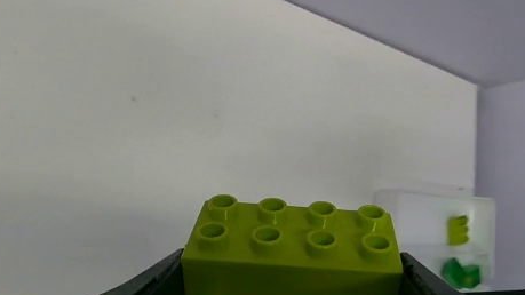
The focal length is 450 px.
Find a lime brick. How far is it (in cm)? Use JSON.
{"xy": [270, 255], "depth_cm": 12.6}
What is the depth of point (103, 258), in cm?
38.1
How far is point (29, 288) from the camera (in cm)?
34.4
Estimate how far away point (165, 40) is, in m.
0.414
